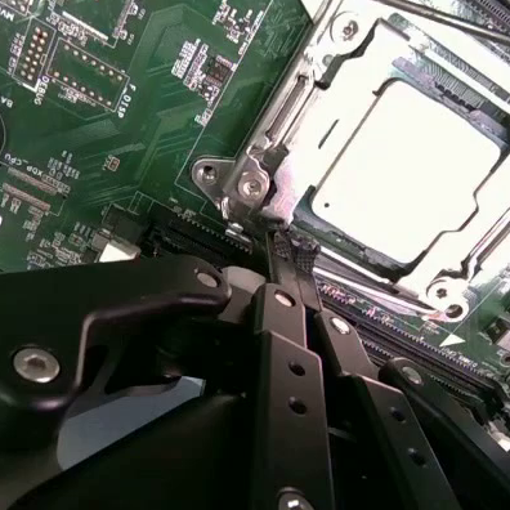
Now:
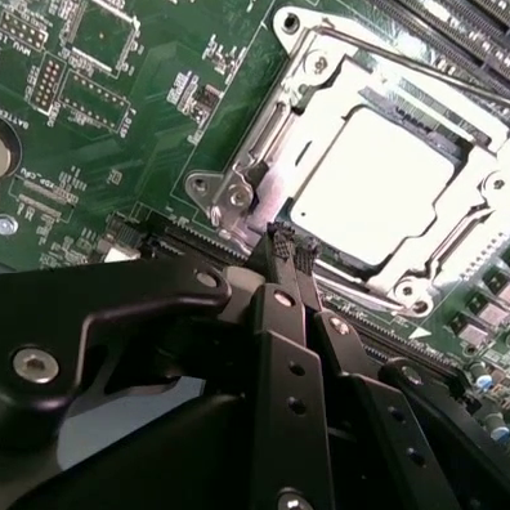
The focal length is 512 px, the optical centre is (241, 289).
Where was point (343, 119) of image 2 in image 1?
[374, 94]
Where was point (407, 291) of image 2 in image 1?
[441, 293]
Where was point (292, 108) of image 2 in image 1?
[316, 82]
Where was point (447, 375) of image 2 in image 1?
[482, 387]
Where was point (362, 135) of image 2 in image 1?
[397, 113]
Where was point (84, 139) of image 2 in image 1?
[76, 119]
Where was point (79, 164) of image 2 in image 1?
[70, 148]
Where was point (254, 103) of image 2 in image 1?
[271, 77]
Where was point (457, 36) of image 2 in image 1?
out of view
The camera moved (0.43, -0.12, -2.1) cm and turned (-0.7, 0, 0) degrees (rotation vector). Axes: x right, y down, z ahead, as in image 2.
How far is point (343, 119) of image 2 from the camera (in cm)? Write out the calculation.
Match in image 1: (374, 94)
Lens distortion: small
Without the rotation = (374, 94) rotated by (0.7, 0, 0) degrees = (375, 87)
Shift in x = 375 - 343 = 32 px
Pixels from centre = 375 - 241 = 134 px
Depth = (focal length * move right - pixels from centre * move ahead) / shift = (512 * 0.43 - 134 * (-2.1)) / 32 = (220.16 - (-281.4)) / 32 = 501.56 / 32 = 15.7 cm
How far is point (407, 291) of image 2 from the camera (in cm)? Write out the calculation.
Match in image 1: (441, 293)
Lens distortion: small
Without the rotation = (441, 293) rotated by (0.7, 0, 0) degrees = (441, 287)
Shift in x = 441 - 407 = 34 px
Pixels from centre = 441 - 241 = 200 px
Depth = (focal length * move right - pixels from centre * move ahead) / shift = (512 * 0.43 - 200 * (-2.1)) / 34 = (220.16 - (-420)) / 34 = 640.16 / 34 = 18.8 cm
